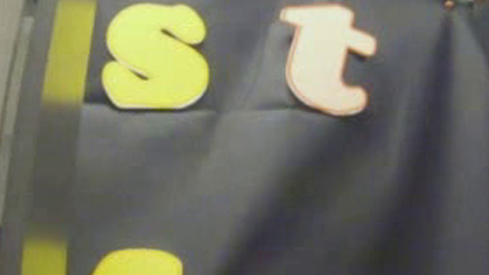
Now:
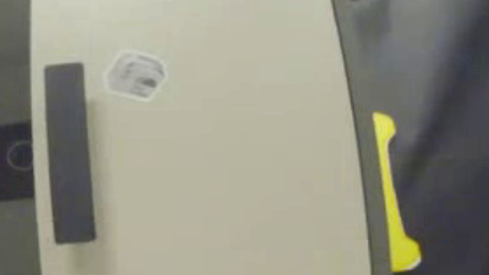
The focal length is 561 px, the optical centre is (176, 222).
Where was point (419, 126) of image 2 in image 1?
[213, 273]
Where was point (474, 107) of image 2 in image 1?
[284, 256]
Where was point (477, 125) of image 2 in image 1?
out of view
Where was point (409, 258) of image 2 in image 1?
out of view
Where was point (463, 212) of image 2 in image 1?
out of view
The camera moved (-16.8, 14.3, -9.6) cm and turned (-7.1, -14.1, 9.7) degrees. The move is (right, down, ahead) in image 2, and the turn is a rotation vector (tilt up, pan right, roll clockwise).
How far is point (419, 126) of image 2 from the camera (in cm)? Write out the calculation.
Match in image 1: (213, 273)
Lens distortion: too large to triangulate
Depth by eye ≈ 90.7 cm
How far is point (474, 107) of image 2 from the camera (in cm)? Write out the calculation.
Match in image 1: (284, 256)
Lens distortion: too large to triangulate
Depth by eye ≈ 89.1 cm
